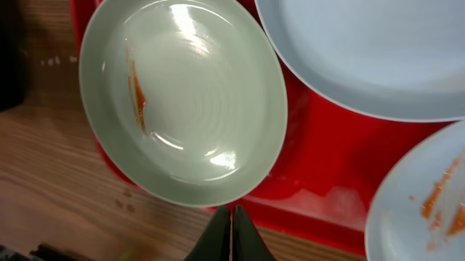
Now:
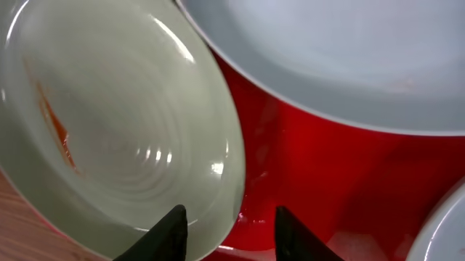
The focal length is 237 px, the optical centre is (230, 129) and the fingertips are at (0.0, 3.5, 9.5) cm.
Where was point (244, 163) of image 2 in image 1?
[286, 126]
